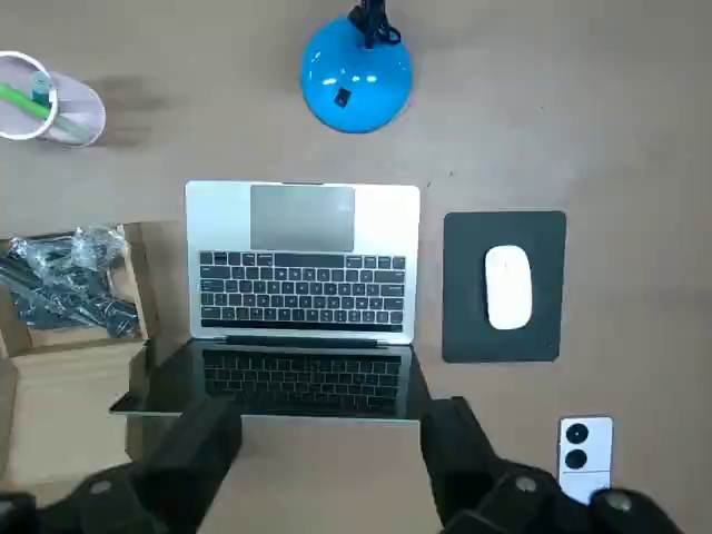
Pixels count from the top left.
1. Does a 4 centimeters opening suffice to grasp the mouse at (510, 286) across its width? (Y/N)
N.
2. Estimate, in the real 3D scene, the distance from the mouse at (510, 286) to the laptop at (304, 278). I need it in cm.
Roughly 26.9 centimeters.
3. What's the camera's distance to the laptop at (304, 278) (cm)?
57.5 centimeters.
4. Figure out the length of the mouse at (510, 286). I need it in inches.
Probably 4.4 inches.
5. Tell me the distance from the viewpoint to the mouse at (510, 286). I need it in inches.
It's about 21.9 inches away.
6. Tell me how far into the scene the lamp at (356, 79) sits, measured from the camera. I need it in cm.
53.7 centimeters.
